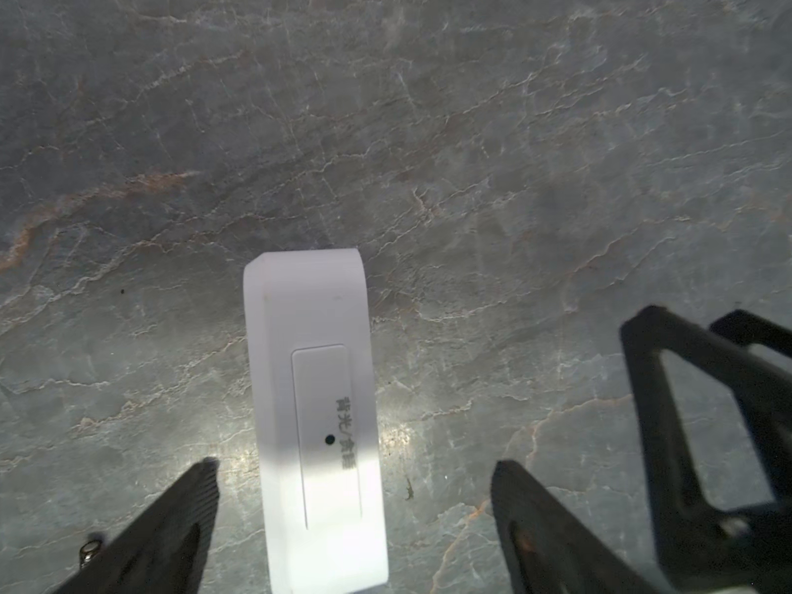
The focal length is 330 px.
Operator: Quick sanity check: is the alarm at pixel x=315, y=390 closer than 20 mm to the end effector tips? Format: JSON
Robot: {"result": false}
